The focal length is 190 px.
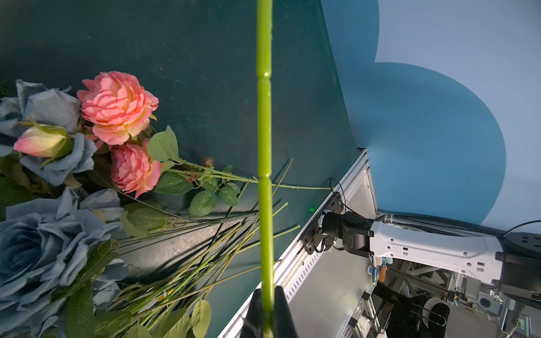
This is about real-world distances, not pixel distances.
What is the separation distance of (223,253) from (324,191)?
33.2 cm

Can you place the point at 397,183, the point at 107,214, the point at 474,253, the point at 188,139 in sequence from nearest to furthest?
1. the point at 107,214
2. the point at 188,139
3. the point at 474,253
4. the point at 397,183

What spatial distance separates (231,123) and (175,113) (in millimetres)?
95

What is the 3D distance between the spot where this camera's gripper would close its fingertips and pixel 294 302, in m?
0.507

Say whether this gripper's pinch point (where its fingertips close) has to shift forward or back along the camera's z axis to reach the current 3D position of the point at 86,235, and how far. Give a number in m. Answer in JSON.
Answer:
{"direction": "forward", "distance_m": 0.053}

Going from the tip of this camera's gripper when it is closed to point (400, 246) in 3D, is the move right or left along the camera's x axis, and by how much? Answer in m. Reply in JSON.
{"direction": "right", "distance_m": 0.290}

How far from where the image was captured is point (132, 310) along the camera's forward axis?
248mm

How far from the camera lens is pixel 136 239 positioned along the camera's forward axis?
275 mm

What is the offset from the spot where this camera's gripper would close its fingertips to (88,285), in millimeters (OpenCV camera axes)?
(-143, 25, 56)

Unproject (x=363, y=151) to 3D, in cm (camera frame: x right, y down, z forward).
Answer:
(35.0, -10.8, 68.4)

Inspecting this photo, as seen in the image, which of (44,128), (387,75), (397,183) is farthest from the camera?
(397,183)

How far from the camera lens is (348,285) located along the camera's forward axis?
712mm

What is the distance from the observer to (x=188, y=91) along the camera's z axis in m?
0.302

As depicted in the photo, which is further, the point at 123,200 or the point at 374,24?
the point at 374,24

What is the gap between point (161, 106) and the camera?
28.0cm

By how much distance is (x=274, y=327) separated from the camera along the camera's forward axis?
63 mm

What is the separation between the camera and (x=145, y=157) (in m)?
0.219

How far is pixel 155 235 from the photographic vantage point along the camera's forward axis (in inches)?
11.16

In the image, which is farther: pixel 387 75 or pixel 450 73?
pixel 387 75

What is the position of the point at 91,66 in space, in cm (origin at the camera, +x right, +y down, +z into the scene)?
(-21.3, -13.4, 23.1)

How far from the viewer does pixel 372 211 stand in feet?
2.589

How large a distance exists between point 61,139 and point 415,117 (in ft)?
2.384

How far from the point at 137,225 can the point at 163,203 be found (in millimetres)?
54

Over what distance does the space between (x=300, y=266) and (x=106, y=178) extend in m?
0.469

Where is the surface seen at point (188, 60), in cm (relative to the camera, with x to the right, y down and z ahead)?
(-12.3, -18.1, 29.6)

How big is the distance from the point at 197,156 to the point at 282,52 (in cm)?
28.3

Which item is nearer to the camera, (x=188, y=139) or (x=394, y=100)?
(x=188, y=139)
